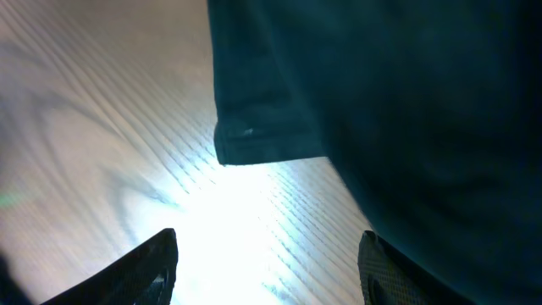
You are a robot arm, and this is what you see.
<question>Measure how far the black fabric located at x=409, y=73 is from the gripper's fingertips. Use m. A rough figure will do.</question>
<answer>Around 0.13 metres, I'd say.</answer>
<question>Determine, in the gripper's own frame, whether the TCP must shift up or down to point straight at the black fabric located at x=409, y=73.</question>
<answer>Move up.</answer>
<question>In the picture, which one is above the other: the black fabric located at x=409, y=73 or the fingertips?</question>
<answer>The black fabric located at x=409, y=73 appears above the fingertips in the picture.</answer>
